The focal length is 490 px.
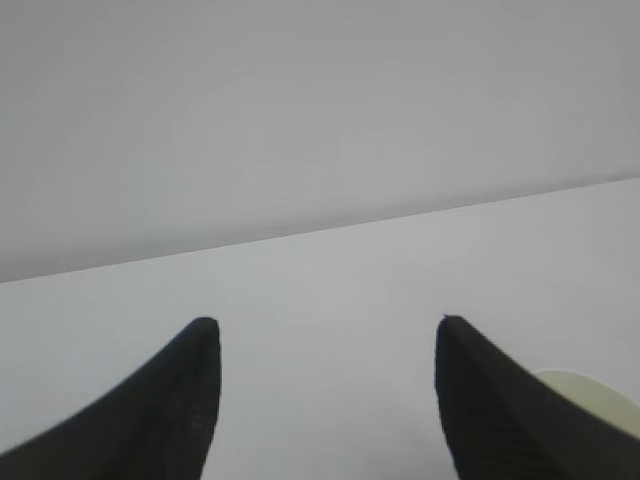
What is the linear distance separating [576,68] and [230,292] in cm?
44.4

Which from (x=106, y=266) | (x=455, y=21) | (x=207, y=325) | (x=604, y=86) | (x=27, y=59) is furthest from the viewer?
(x=604, y=86)

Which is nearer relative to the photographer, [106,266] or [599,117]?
[106,266]

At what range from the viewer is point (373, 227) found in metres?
0.487

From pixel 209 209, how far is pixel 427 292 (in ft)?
0.637

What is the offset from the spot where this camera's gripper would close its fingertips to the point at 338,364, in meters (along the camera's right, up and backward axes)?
(0.010, -0.060, -0.199)

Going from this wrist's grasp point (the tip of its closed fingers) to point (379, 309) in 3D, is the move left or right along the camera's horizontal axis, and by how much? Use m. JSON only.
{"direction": "right", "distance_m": 0.043}

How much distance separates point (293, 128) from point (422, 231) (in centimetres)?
18.1

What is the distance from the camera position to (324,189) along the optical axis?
46.3 centimetres

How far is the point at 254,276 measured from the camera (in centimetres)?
38.4

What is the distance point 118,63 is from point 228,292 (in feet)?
0.555

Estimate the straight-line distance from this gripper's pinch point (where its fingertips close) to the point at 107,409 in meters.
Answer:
0.055

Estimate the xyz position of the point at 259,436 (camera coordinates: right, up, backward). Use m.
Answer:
(-0.032, -0.113, -0.264)

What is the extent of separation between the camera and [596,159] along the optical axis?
0.676 meters

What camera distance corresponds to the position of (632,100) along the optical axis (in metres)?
0.632

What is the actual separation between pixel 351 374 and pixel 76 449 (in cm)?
26.0

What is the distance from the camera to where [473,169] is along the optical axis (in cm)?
55.8

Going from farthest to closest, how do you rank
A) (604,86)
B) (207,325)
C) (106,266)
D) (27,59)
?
(604,86), (106,266), (27,59), (207,325)

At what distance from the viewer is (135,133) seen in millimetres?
340

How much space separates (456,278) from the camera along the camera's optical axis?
436mm

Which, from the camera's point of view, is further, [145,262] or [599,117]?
[599,117]

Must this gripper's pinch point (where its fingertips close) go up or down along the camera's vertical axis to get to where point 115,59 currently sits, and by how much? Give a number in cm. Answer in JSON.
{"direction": "up", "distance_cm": 13.3}

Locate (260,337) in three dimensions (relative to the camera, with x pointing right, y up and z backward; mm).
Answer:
(-40, -76, -327)

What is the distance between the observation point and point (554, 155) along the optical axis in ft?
2.035

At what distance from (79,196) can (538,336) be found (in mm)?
357

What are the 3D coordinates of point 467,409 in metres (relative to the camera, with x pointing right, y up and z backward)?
(0.029, -0.037, -0.097)

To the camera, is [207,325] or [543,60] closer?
[207,325]
